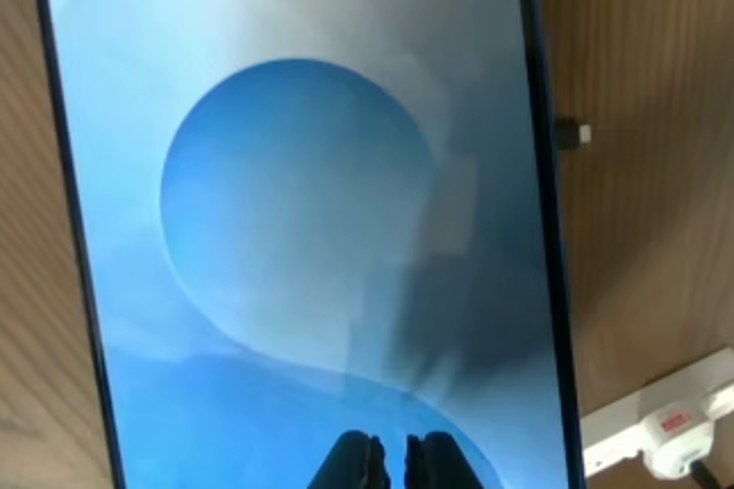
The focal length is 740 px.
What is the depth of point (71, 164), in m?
0.11
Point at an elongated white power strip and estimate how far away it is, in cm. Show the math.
Position in the image: (657, 426)
Edge pixels: (648, 384), (690, 467)
Size in pixels = sqrt((690 - 648)^2 + (467 - 384)^2) = 93 px
Physical size ≈ 6.6 cm
Distance from the camera = focal length * physical size / size in pixels = 740 * 6.6 / 93 = 52.5 cm
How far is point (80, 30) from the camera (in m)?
0.11
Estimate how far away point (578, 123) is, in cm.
33.8
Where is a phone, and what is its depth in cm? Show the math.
Position in the image: (287, 1)
Edge pixels: (83, 275), (557, 221)
Size in pixels = sqrt((557 - 83)^2 + (275 - 221)^2) = 477 px
Physical size ≈ 7.2 cm
Distance from the camera = focal length * physical size / size in pixels = 740 * 7.2 / 477 = 11.2 cm
